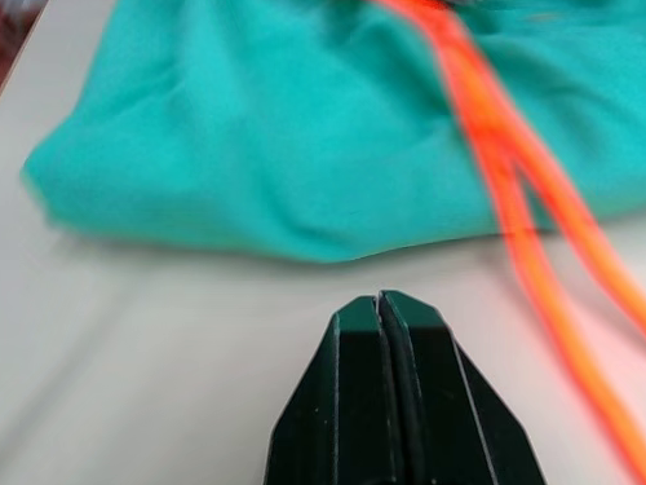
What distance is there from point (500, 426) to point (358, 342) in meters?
0.023

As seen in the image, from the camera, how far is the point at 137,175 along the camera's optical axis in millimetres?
136

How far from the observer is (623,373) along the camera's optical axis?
4.18 inches

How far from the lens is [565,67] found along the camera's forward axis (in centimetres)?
12.7

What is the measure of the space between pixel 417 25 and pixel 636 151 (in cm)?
6.8

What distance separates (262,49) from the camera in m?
0.163

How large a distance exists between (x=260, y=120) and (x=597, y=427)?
11.1 centimetres

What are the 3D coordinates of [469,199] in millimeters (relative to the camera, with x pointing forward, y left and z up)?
(123, -36, 11)

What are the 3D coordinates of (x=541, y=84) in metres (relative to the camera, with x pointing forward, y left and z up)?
(0.129, -0.057, 0.041)

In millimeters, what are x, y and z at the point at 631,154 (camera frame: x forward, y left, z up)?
(120, -76, 22)

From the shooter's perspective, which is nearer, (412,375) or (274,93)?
(412,375)

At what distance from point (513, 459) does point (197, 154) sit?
107 mm

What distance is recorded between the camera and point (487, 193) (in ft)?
0.404

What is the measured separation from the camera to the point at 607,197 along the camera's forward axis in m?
0.119

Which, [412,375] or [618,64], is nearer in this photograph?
[412,375]

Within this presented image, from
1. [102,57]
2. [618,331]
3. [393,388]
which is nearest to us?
[393,388]

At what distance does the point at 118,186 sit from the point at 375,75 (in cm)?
7.7

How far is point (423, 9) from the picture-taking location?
0.151 m

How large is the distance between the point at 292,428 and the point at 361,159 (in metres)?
0.079

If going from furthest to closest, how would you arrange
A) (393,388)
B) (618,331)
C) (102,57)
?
(102,57), (618,331), (393,388)

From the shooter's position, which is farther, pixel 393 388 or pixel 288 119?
pixel 288 119

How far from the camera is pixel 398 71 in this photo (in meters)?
0.143

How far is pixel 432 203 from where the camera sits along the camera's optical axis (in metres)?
0.124
